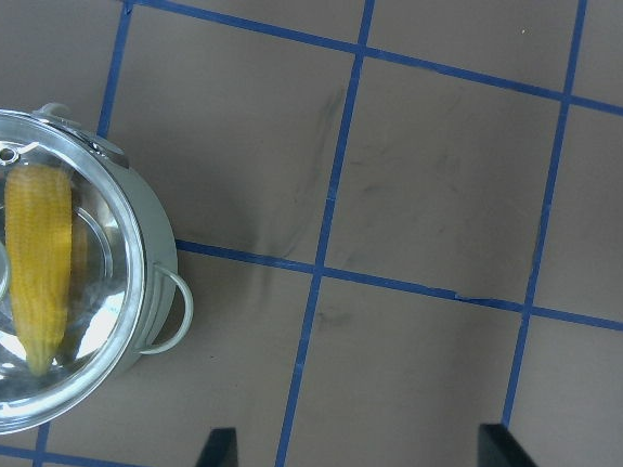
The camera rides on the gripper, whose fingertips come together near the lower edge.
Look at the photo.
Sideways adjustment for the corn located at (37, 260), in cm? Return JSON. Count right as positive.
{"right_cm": -24.7}

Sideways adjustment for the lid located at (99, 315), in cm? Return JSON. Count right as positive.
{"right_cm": -21.6}

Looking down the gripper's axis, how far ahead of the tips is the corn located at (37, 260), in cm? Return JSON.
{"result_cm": 26.2}

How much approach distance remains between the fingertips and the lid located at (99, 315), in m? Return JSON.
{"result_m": 0.306}

